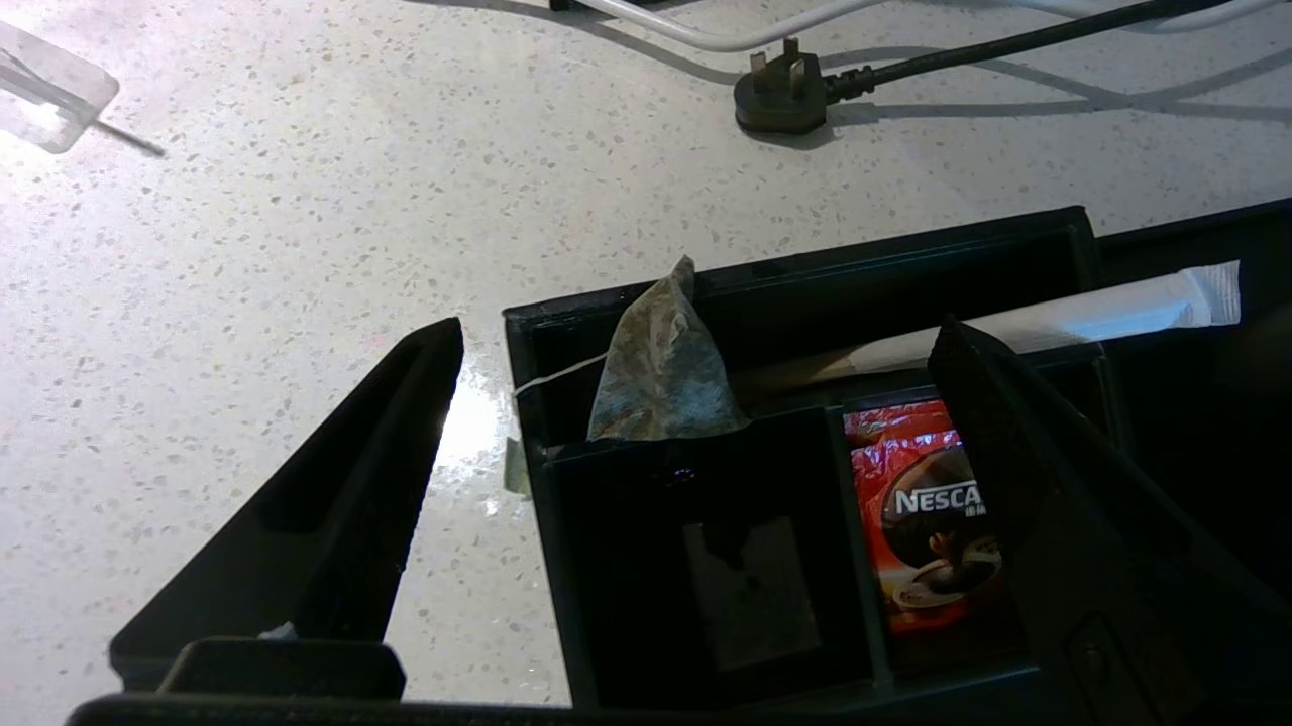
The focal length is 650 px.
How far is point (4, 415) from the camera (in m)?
0.244
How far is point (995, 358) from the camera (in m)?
0.104
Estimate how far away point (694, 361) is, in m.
0.151
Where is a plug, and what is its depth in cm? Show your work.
Pixel: (782, 102)
Endpoints: (735, 86), (825, 86)
Size in pixels = 825 - 735 = 90 px
True size: about 3.9 cm
Depth = focal length * true size / size in pixels = 650 * 3.9 / 90 = 28.2 cm
